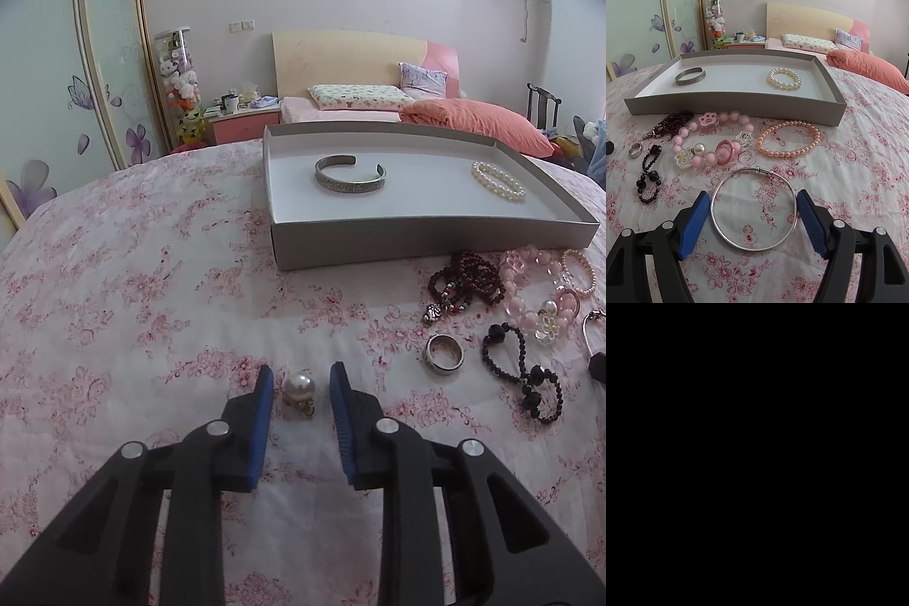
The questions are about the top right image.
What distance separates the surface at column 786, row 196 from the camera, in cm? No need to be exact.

12 centimetres

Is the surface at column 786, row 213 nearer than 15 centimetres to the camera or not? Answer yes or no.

yes

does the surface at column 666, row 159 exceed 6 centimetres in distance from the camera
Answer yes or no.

yes

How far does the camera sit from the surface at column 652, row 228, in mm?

99 millimetres

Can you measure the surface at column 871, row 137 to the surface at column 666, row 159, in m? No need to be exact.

0.25 metres

